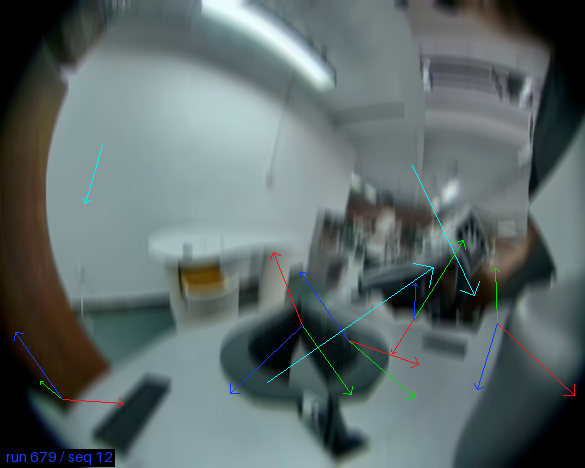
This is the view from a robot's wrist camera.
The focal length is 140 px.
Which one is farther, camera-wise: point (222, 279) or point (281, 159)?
The more distant is point (281, 159).
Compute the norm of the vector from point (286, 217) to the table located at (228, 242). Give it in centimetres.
96 cm or so.
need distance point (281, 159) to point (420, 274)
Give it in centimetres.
Around 165 cm, point to point.
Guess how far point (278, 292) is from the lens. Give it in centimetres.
Point (278, 292) sits about 134 cm away.
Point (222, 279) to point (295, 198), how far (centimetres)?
Estimated: 135 cm.
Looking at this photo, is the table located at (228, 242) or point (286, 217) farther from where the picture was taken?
That would be point (286, 217).
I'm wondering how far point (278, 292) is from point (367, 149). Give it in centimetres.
My estimate is 319 cm.
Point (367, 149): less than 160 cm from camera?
No.
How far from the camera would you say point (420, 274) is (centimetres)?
Point (420, 274) sits about 13 cm away.
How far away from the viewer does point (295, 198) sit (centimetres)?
Close to 179 cm.
